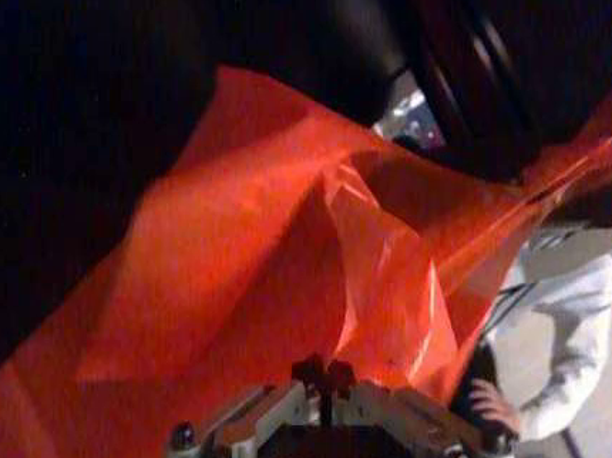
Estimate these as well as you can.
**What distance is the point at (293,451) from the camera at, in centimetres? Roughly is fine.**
14 centimetres

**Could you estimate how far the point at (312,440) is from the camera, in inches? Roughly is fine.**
6 inches

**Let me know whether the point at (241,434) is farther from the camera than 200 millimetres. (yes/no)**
no

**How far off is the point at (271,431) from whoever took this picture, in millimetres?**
145 millimetres

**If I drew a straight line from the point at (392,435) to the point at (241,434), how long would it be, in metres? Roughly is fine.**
0.05 metres

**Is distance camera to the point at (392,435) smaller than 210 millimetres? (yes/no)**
yes

